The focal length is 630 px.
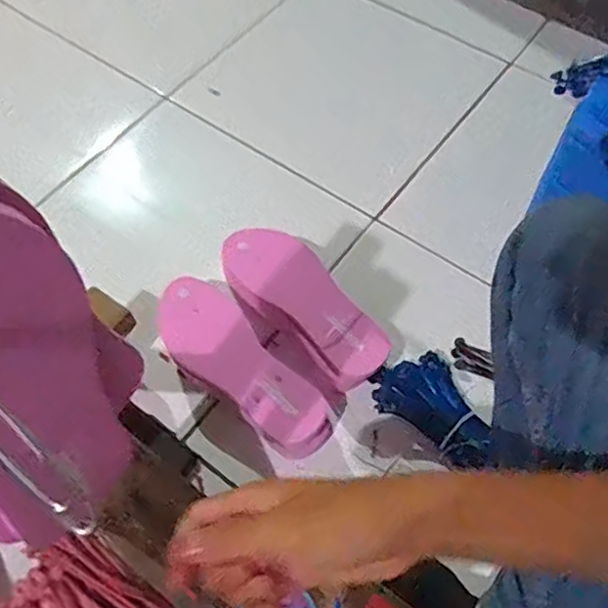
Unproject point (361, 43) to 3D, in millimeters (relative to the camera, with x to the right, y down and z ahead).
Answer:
(100, -455, 1104)

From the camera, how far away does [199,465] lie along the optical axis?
2.316 feet

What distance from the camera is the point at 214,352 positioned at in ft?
2.248

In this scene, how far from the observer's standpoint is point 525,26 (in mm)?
1054

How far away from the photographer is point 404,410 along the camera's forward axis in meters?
0.720

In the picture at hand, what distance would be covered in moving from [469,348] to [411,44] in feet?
1.879

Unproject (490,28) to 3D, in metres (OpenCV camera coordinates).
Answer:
(0.320, -0.472, 1.085)

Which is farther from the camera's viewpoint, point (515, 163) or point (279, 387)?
point (515, 163)

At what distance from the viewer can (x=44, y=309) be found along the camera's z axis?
0.747ft

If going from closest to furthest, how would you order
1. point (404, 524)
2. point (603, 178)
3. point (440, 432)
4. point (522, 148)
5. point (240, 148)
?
point (404, 524) < point (603, 178) < point (440, 432) < point (522, 148) < point (240, 148)

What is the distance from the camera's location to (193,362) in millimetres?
689

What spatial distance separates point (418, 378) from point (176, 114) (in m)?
0.549

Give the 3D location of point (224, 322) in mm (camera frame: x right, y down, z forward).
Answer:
(-91, 21, 719)

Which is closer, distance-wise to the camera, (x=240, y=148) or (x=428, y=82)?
(x=240, y=148)

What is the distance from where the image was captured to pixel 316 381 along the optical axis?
704mm

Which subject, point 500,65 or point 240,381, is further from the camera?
point 500,65

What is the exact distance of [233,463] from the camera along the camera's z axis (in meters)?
0.712

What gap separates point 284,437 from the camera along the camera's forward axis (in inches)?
26.38

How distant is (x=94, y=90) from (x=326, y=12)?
0.425 m

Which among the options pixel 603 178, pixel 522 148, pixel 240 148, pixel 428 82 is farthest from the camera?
pixel 428 82

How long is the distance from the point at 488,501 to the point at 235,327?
1.345ft

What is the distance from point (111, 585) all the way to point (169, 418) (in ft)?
0.600

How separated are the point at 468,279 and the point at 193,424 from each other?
1.283 ft
